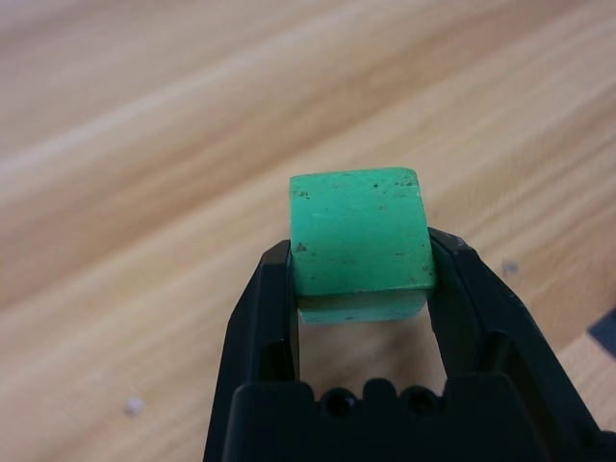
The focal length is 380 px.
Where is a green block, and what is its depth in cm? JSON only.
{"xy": [360, 240], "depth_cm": 10.7}
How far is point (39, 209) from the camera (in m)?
0.194
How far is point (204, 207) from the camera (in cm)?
18.8
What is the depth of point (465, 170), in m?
0.186
